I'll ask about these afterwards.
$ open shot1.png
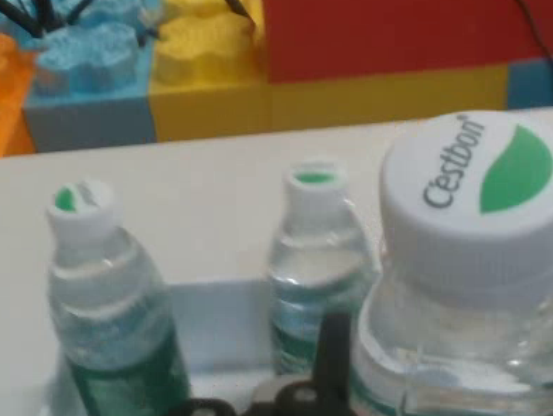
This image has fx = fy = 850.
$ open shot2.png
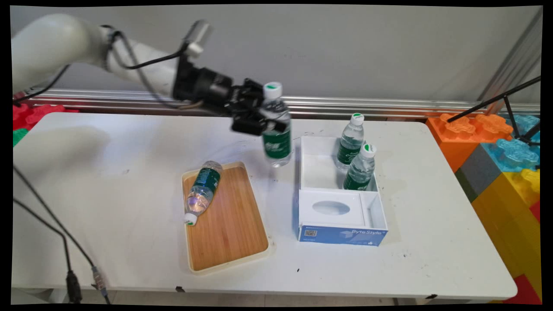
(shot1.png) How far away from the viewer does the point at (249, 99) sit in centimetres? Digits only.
106.6
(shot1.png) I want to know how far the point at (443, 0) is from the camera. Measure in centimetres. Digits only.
99.0
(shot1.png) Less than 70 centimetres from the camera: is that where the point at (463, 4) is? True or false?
false
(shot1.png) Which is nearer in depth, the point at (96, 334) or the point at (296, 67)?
point at (96, 334)
